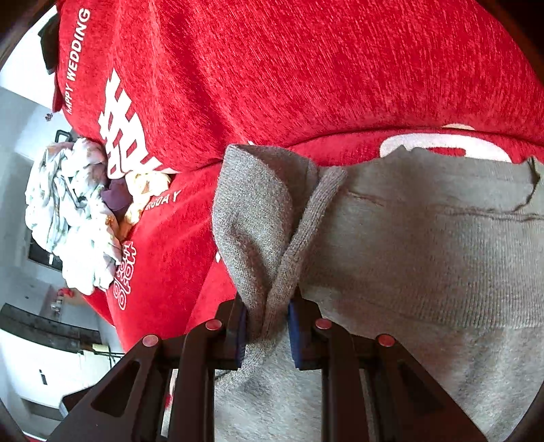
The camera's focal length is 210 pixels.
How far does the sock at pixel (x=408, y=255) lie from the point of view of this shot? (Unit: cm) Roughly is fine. 11cm
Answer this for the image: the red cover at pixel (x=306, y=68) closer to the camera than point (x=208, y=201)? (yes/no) Yes
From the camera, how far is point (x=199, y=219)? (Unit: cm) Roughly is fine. 32cm
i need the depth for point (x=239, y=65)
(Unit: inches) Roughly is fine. 5in
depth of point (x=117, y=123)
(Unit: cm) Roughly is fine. 32cm
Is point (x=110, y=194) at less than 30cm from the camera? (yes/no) No
